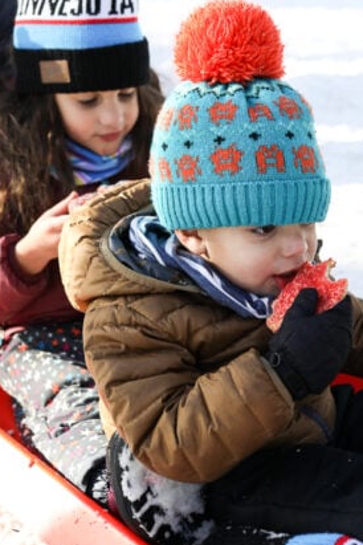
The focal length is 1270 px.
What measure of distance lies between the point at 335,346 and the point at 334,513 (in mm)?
241

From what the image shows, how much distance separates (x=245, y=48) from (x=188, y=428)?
0.58 metres

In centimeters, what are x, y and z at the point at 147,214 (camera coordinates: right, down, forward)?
(-6, -10, 215)

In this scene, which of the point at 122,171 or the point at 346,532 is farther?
the point at 122,171

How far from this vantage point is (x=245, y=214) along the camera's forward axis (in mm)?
1893

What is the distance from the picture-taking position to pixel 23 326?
269cm

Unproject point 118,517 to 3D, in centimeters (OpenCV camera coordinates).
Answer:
(-10, 39, 211)

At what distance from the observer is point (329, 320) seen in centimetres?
184

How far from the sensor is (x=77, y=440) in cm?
236

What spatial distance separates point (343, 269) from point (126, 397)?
1720mm

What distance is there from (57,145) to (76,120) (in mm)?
66

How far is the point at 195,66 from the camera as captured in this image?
77.3 inches

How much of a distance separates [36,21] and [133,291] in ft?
2.80

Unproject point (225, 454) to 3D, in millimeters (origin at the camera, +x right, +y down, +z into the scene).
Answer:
(63, 258, 1854)

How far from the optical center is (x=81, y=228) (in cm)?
217

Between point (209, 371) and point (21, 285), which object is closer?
point (209, 371)

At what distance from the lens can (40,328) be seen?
268 cm

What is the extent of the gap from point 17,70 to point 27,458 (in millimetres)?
856

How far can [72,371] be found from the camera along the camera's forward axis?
8.26ft

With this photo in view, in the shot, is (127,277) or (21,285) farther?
(21,285)

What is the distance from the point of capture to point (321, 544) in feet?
6.04
